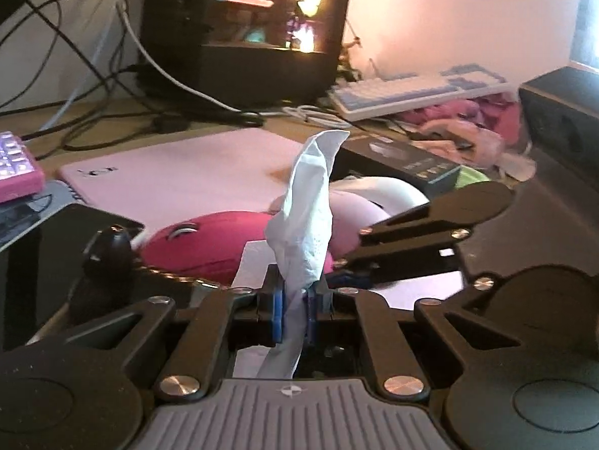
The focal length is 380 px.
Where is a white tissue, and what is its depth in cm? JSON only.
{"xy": [298, 233], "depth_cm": 12.8}
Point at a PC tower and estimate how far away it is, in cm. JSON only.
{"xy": [245, 5], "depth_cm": 56.0}
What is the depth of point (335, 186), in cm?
32.0
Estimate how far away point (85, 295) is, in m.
0.143
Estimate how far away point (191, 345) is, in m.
0.072
